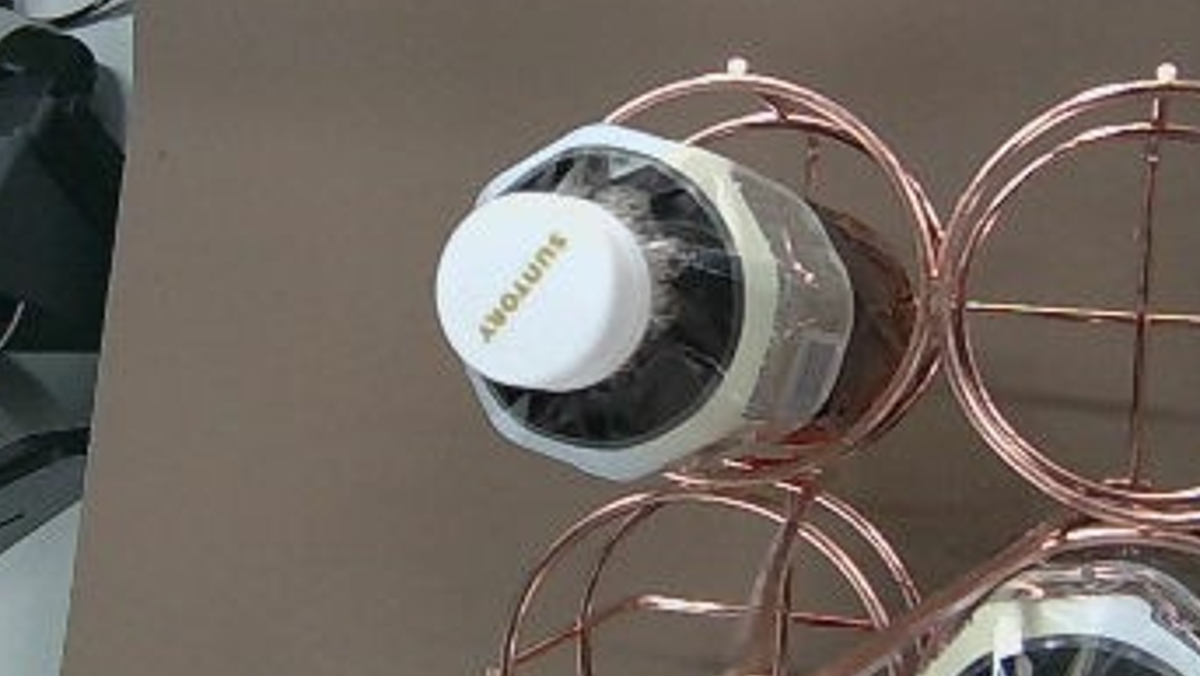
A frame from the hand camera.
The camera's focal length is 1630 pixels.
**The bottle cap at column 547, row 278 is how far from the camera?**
27.3 cm.

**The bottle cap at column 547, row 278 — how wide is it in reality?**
3.7 cm.

